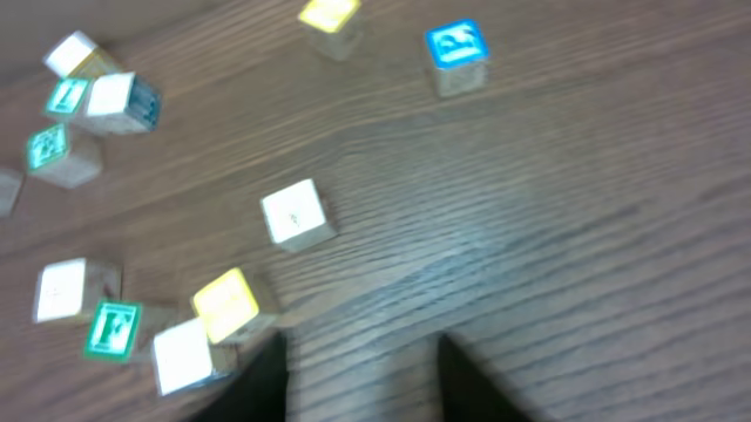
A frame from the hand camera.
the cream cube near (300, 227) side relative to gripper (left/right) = left
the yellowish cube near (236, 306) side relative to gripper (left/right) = left
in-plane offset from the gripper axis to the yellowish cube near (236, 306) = left by 7 centimeters, then down by 6 centimeters
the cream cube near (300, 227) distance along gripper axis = 11 centimeters
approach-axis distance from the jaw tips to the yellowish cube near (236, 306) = 9 centimeters
